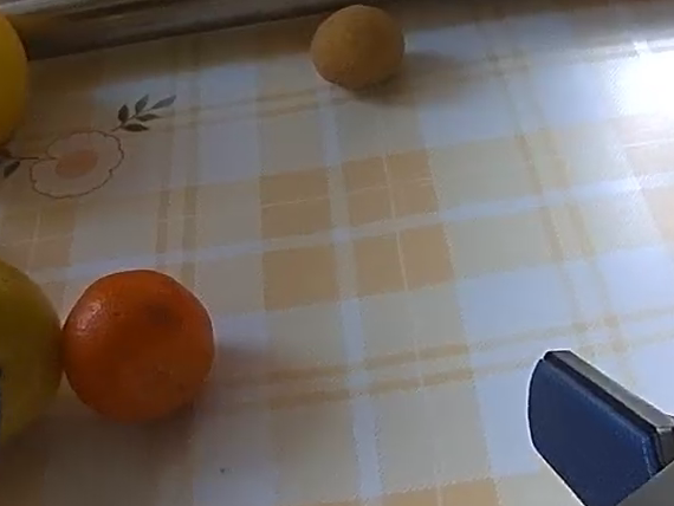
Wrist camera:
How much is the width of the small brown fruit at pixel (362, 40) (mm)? 28 mm
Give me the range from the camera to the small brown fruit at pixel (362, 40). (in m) 0.264 m
